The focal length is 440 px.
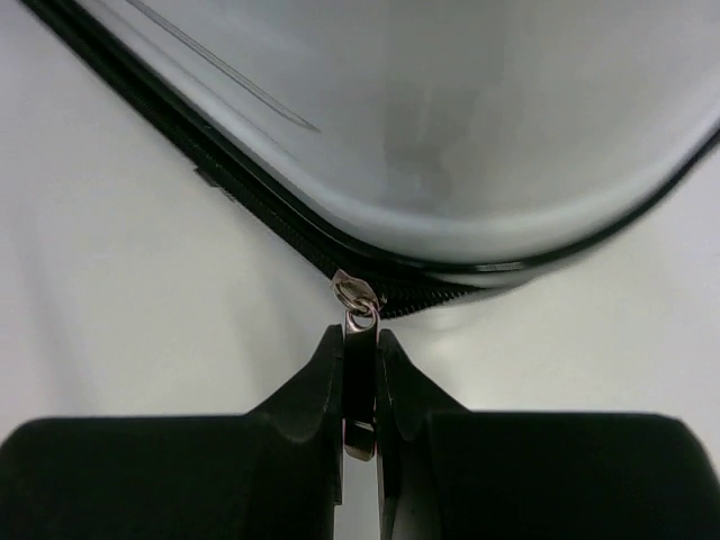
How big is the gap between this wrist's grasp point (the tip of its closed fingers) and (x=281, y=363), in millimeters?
102

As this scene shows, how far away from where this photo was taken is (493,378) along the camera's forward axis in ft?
0.732

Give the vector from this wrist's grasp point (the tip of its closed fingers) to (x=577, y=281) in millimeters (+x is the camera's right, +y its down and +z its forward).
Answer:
(111, -18, 79)

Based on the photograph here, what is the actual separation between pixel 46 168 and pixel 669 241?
1.262 feet

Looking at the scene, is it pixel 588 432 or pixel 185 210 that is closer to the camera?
pixel 588 432

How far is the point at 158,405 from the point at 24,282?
122 millimetres

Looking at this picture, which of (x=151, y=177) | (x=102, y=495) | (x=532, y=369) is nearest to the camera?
(x=102, y=495)

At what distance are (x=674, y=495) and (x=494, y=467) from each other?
0.48 inches

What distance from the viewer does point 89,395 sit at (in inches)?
9.54

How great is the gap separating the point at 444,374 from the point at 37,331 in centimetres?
23.7

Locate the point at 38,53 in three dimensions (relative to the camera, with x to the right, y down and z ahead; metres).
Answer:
(-0.246, -0.166, 0.327)

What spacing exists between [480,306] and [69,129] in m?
0.298

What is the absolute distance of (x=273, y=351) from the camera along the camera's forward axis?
0.240 meters

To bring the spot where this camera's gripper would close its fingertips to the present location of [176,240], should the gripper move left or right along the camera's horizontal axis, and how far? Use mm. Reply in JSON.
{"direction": "left", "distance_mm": 113}

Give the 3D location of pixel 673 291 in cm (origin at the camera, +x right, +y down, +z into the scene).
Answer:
(15.8, 0.9, 22.7)

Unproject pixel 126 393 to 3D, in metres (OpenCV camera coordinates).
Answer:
(-0.133, 0.065, 0.241)

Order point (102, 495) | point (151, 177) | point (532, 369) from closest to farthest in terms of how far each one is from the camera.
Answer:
point (102, 495), point (532, 369), point (151, 177)

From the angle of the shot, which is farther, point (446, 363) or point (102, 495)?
point (446, 363)

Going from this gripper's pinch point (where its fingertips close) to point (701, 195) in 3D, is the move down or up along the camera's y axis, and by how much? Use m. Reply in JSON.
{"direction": "up", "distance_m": 0.065}

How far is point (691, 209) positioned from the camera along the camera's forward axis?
23.6 centimetres

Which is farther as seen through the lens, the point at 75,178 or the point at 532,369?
the point at 75,178

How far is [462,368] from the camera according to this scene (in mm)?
226

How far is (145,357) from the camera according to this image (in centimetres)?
24.6

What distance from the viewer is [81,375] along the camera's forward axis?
0.810ft

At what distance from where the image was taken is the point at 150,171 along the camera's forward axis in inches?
11.18

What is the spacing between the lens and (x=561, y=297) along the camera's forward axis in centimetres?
22.7

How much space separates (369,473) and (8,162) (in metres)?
0.312
